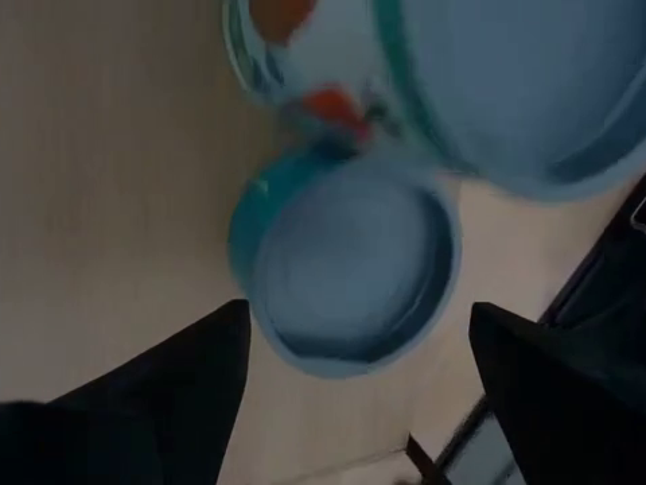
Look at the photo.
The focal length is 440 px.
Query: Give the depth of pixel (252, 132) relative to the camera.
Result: Approx. 13.4cm.
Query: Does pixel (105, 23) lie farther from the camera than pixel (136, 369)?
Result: Yes.
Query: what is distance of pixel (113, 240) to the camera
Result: Approx. 12.7cm.
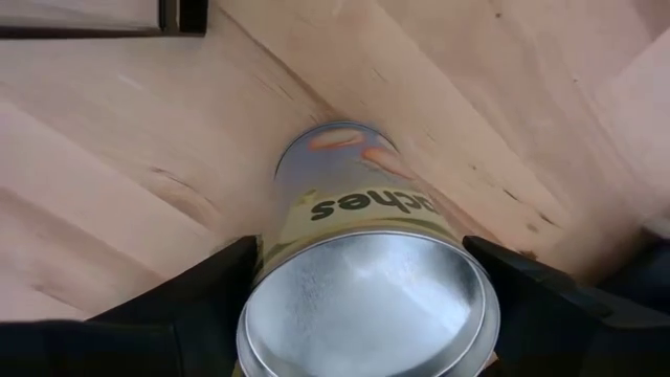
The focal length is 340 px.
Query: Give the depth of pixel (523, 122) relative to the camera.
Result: Approx. 17.4cm.
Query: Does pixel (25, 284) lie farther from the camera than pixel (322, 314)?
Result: Yes.
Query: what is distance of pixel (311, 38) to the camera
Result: Approx. 14.9cm.
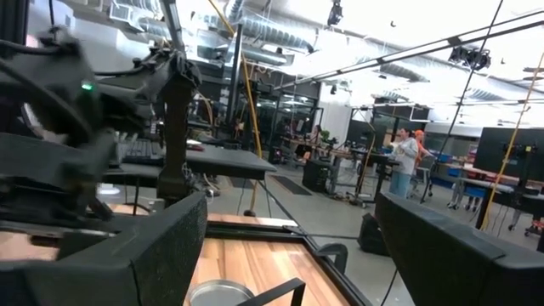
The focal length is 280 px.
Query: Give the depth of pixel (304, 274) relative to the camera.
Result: Approx. 62.3cm.
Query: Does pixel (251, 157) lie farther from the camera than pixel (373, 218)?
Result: No.
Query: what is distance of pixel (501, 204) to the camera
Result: Approx. 211.4cm.
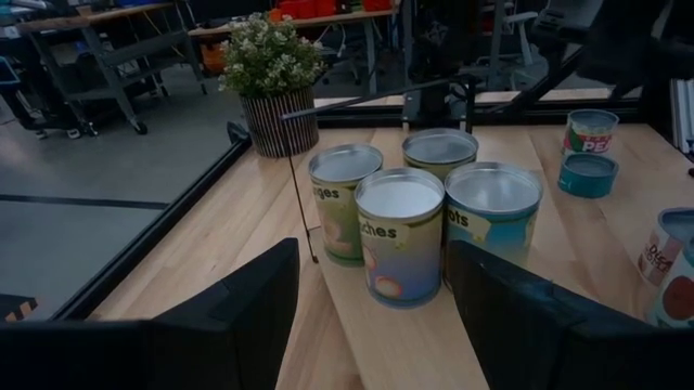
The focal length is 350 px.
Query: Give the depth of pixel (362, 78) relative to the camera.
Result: Approx. 354.5cm.
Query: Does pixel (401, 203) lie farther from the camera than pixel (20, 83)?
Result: No.
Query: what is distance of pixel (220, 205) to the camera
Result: Approx. 54.5cm.
